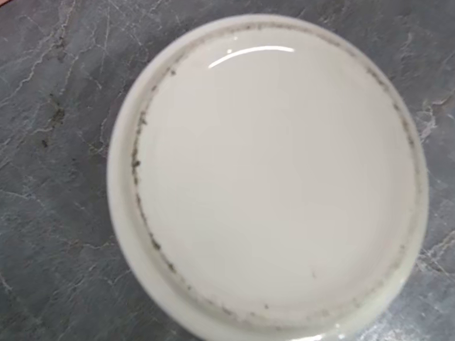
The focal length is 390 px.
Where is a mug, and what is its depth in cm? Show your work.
Location: (265, 179)
Edges: (139, 282), (426, 164)
Apparent size = sqrt((426 - 139)**2 + (282 - 164)**2) = 310 px
Physical size ~ 7.3 cm
Depth = focal length * physical size / apparent size = 390 * 7.3 / 310 = 9.2 cm
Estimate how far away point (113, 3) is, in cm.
19.2
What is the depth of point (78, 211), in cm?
16.8
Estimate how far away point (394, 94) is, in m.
0.101
